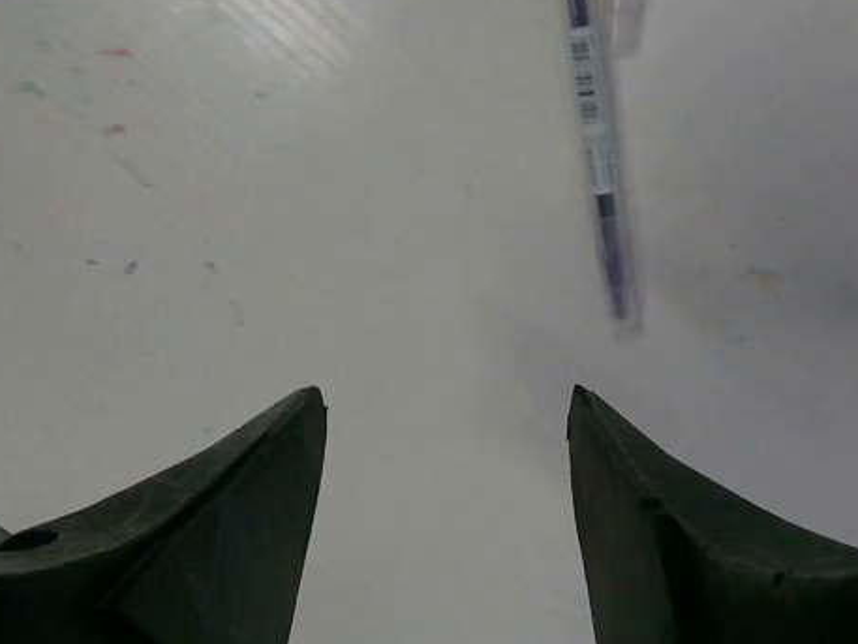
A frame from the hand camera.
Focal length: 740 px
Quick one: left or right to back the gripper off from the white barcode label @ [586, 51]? left
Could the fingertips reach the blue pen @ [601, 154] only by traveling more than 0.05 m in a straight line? yep
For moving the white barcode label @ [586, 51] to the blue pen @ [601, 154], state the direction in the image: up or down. down
